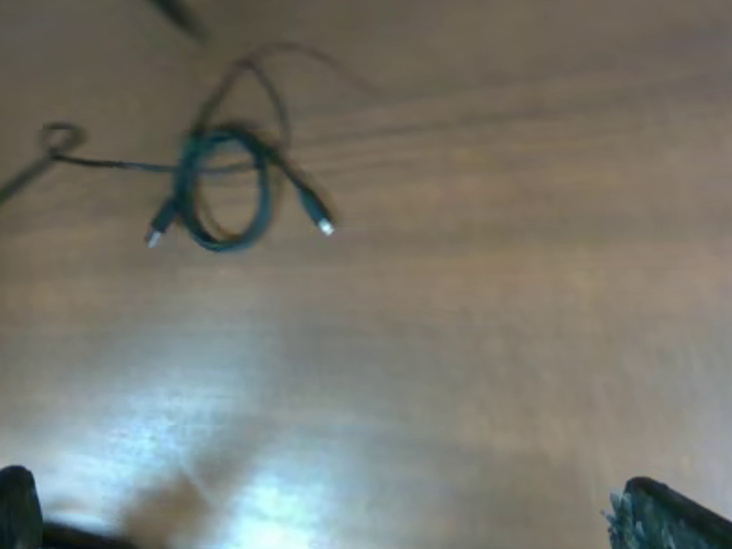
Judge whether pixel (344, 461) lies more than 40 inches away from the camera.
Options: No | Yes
No
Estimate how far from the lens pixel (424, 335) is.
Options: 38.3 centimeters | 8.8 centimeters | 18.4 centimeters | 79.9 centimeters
38.3 centimeters
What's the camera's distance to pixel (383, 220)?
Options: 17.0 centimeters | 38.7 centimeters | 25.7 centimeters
38.7 centimeters
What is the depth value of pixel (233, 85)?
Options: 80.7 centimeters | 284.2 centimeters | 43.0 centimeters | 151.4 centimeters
43.0 centimeters
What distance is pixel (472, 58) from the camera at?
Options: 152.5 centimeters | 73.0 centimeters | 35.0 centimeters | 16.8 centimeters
35.0 centimeters
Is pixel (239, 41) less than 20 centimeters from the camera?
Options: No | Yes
No
